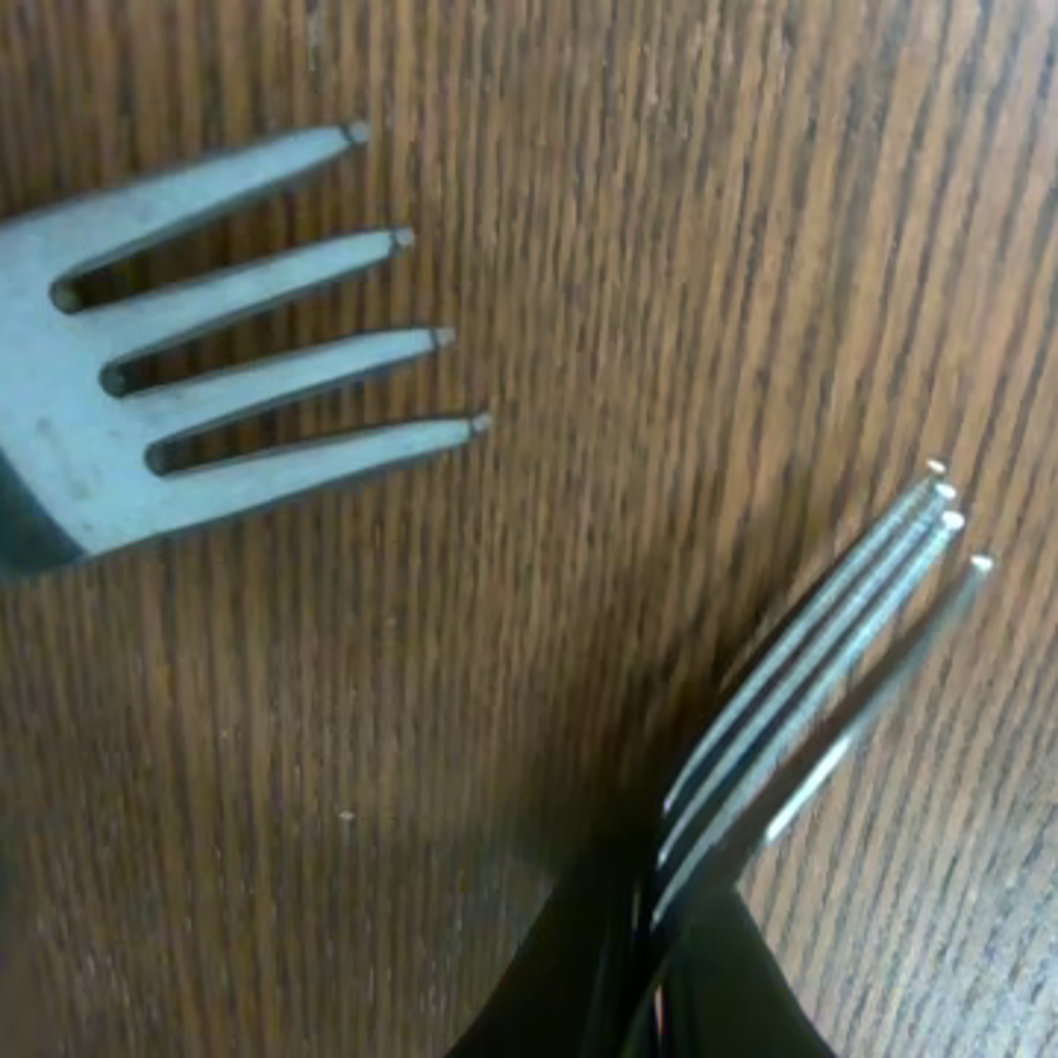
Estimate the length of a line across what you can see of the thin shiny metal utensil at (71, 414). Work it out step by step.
Actual size ≈ 2.6 cm
Opposite edges: (12, 222), (112, 548)
Apparent size = √((112 − 12)² + (548 − 222)²) = 341 px
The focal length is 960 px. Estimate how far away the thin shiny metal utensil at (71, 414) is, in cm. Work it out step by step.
Depth = focal length × actual size / apparent size = 960 × 2.6 / 341 = 7.3 cm
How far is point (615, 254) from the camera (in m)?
0.072
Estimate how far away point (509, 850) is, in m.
0.096
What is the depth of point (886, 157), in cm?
6.9
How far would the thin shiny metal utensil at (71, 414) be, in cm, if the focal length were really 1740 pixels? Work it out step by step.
Depth = focal length × actual size / apparent size = 1740 × 2.6 / 341 = 13.3 cm
